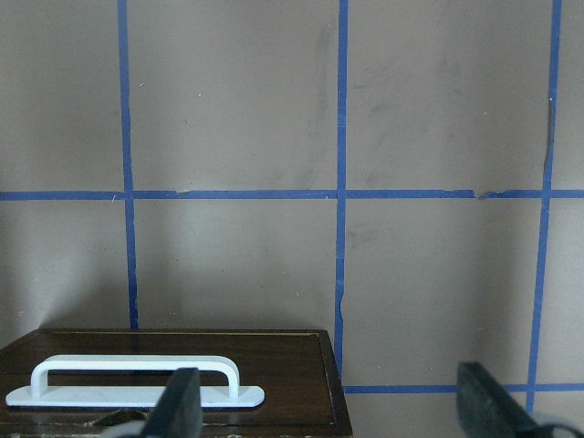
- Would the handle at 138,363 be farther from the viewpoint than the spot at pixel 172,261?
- no
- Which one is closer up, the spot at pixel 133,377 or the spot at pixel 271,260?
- the spot at pixel 133,377
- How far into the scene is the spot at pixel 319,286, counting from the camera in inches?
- 19.9 inches
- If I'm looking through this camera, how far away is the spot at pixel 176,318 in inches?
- 20.0 inches
